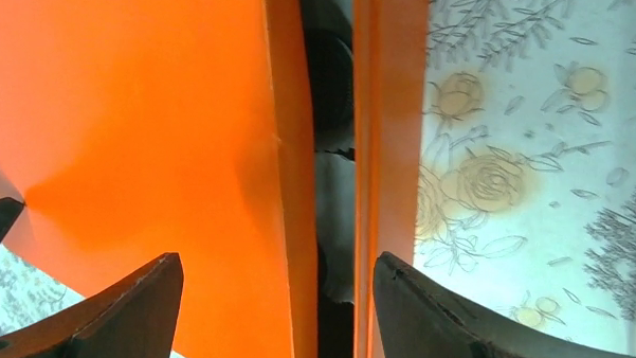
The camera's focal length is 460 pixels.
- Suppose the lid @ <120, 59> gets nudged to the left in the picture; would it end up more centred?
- no
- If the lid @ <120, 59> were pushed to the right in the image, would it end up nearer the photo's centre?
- yes
